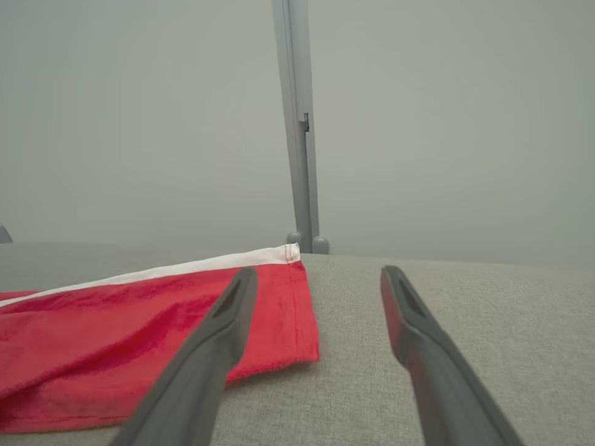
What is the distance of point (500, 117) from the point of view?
514 millimetres

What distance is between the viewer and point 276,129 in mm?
647

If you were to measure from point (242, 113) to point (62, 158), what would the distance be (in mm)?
522

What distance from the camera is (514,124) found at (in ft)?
1.679

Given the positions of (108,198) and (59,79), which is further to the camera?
(108,198)

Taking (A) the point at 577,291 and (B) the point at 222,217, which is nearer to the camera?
(A) the point at 577,291

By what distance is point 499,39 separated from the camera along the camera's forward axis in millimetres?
472

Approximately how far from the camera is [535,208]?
1.829 ft

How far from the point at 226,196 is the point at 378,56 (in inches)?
17.07

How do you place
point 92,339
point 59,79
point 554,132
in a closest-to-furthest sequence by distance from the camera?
point 92,339 → point 554,132 → point 59,79

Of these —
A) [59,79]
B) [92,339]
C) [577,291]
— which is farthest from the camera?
[59,79]

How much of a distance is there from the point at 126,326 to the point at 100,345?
0.023 metres

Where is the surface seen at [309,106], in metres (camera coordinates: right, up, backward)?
(0.023, 0.220, -0.598)

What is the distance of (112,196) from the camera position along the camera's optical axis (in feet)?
2.746

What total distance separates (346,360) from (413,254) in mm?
494

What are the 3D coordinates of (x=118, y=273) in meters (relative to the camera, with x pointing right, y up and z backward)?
(-0.218, -0.062, -0.380)

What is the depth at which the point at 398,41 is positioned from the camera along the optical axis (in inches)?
20.17

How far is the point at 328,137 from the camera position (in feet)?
2.009

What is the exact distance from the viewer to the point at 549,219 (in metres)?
0.557

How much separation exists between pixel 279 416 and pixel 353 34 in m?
0.564

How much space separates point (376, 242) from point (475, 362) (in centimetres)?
47.2

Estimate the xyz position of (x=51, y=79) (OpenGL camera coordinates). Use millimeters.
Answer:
(-555, 324, -729)

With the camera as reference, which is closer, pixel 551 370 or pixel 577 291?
pixel 551 370
